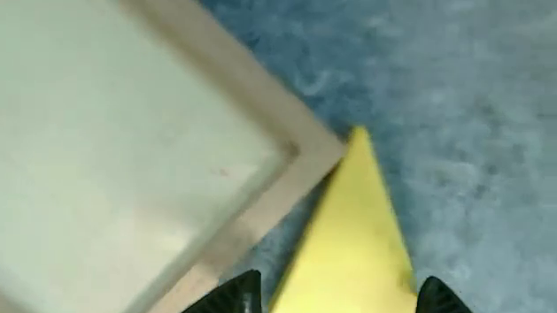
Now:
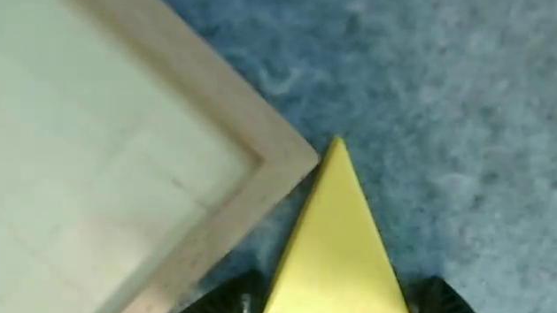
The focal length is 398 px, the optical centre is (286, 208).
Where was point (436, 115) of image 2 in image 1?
[445, 112]
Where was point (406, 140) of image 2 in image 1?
[419, 133]
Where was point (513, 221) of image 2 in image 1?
[513, 205]
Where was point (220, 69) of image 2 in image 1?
[263, 74]
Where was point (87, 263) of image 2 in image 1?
[140, 243]
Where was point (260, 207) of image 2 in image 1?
[294, 192]
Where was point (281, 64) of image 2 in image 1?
[312, 70]
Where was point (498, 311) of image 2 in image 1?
[501, 287]
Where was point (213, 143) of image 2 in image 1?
[254, 137]
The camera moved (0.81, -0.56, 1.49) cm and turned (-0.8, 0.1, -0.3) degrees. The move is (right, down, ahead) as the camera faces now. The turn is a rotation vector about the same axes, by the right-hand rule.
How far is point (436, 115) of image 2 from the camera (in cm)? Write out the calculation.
Match in image 1: (445, 112)
Lens distortion: small
Without the rotation = (445, 112) rotated by (0.8, -0.1, 0.3) degrees = (445, 107)
Parallax in x = 445 - 436 = 9 px, too small to triangulate
Depth by eye ≈ 9.6 cm
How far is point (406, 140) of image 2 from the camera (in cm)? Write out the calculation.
Match in image 1: (419, 133)
Lens distortion: small
Without the rotation = (419, 133) rotated by (0.8, -0.1, 0.3) degrees = (419, 128)
Parallax in x = 419 - 406 = 13 px
Pixels from centre = 419 - 286 = 133 px
Depth = (focal length × move right - pixels from centre × move ahead) / parallax = (398 × 0.81 - 133 × 1.49) / 13 = (322.38 - 198.17) / 13 = 124.21 / 13 = 9.6 cm
